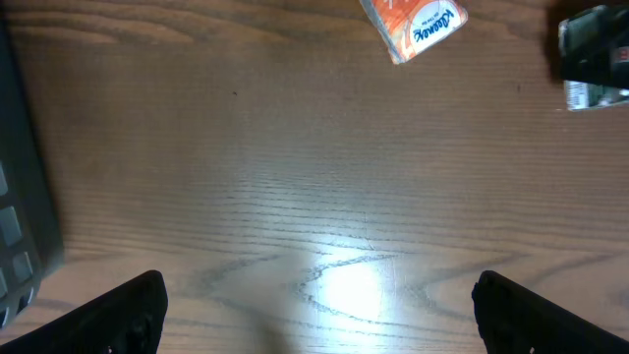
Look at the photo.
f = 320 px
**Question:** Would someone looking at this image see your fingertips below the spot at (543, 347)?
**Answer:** No

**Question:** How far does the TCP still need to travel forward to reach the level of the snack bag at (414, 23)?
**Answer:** 166 millimetres

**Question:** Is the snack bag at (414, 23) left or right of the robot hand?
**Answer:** Right

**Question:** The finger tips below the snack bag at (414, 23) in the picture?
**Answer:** Yes

